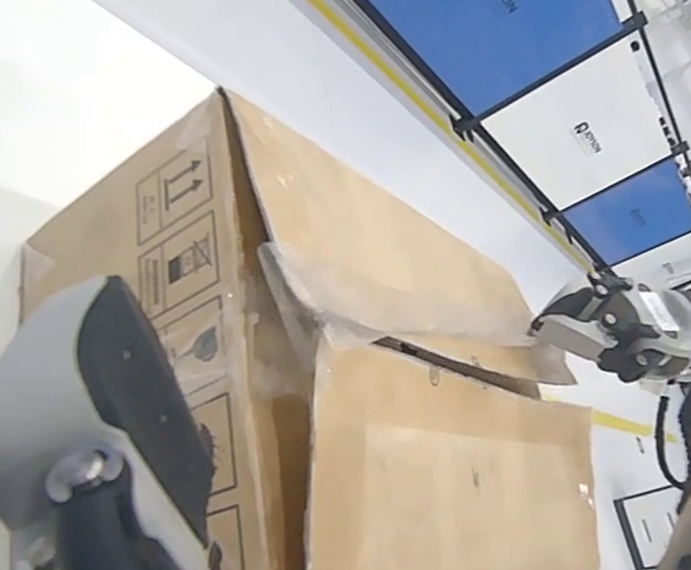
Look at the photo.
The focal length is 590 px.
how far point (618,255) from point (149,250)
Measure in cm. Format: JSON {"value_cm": 535.2}
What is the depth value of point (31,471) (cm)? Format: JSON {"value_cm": 8.4}
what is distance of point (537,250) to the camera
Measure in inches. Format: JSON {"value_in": 148.6}
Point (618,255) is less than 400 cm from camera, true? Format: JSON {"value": false}
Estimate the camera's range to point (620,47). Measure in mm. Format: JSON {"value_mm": 2883}
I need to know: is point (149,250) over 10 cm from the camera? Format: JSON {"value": true}
